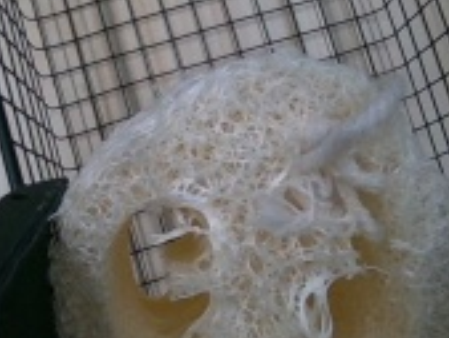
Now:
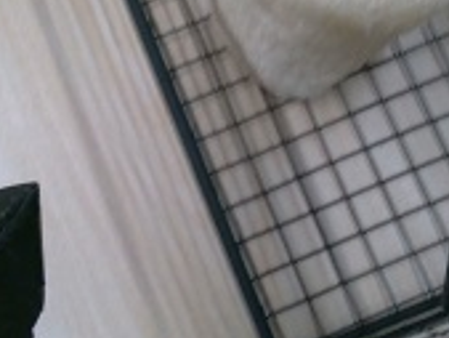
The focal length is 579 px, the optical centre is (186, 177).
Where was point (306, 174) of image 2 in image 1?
out of view
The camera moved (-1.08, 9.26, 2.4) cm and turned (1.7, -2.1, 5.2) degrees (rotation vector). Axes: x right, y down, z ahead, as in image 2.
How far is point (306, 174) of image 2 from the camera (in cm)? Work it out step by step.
In image 1: out of view, so can't triangulate
Estimated depth ~ 19.9 cm
